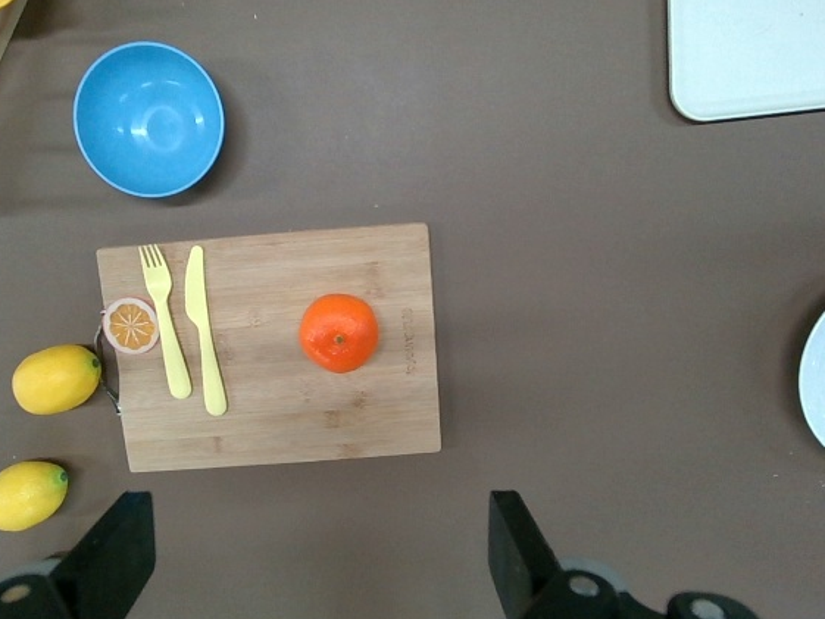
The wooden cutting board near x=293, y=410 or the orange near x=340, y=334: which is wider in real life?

wooden cutting board

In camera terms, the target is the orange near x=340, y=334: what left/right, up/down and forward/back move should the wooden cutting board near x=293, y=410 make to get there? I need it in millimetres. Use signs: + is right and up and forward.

51, 85, -70

